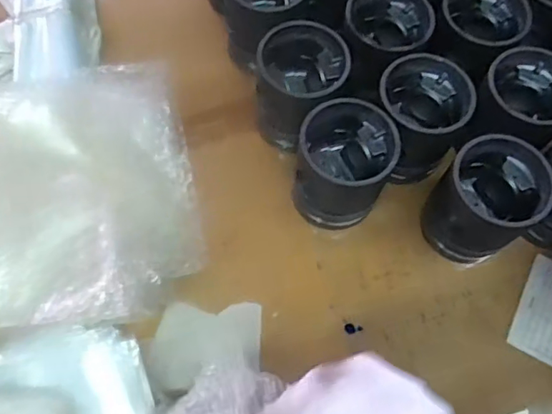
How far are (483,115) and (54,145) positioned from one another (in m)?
0.42

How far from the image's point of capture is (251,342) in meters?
0.52

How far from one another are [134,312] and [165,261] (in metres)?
0.06

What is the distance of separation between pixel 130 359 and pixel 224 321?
94 mm

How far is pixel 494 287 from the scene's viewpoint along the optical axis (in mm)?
555

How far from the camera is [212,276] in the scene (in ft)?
1.77

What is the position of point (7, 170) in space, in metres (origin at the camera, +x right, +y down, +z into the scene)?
(-0.236, -0.032, 0.471)

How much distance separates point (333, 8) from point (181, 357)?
42.2cm

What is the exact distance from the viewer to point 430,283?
0.55 metres

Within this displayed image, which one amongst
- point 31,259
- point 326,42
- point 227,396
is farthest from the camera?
point 326,42

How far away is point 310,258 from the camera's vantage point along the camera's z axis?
55.6cm

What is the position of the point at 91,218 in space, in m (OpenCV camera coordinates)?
(-0.158, 0.010, 0.459)

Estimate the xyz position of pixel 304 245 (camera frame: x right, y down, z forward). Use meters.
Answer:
(0.030, 0.041, 0.564)

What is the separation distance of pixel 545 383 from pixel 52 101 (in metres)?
0.54

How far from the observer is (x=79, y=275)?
0.45 m

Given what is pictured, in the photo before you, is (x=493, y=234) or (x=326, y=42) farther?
(x=326, y=42)

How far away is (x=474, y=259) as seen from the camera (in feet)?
1.81

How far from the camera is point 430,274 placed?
55.7 centimetres

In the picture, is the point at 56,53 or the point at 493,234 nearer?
the point at 493,234

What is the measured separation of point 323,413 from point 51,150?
32.9cm

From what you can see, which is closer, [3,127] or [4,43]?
[3,127]

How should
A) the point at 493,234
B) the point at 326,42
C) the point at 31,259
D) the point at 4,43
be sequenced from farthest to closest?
the point at 4,43 → the point at 326,42 → the point at 493,234 → the point at 31,259

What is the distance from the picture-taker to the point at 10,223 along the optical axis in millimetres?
459
